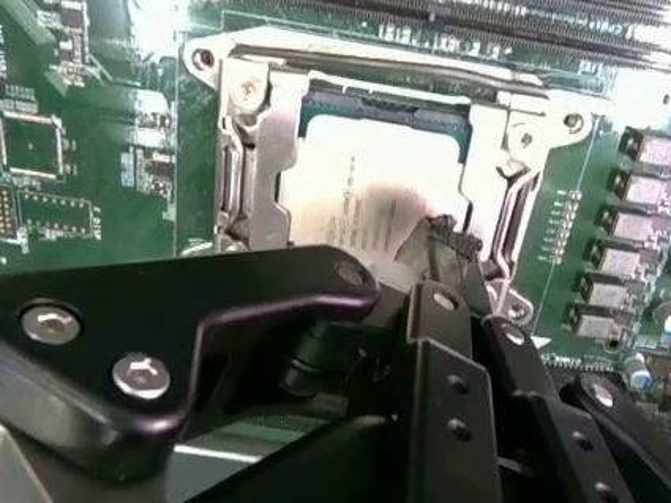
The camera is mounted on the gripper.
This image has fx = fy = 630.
Which is farther out, the surface at 51,393 or the surface at 291,133? -> surface at 291,133
what is distance of the surface at 624,5 to the camera
(in cm) Round it. -> 14
Is it the surface at 228,379 or the surface at 27,451 that's closer to the camera? -> surface at 27,451
Guess how far the surface at 202,278 is from the lens. (in cm) Round it. -> 9
Let me check the distance from the surface at 228,379 to the surface at 291,133. (in cm) Round it. -> 8
